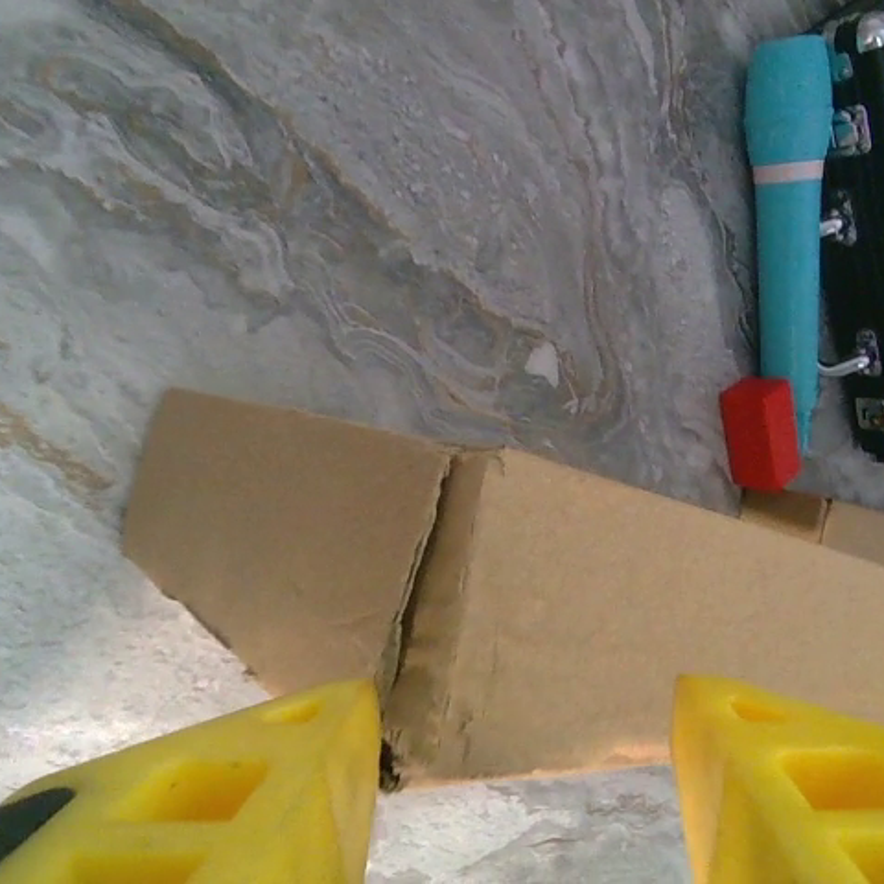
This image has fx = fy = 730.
> Gust hitting the red block at x=757, y=404 on its outward-facing side: would it move right or left in the photo?
left
> To drag the blue tube toward the centre of the photo, which way should it be pulled, right or left?
left
> If the items were listed from top to bottom as they appear in the image, would the red block at x=757, y=404 come before the blue tube?
no
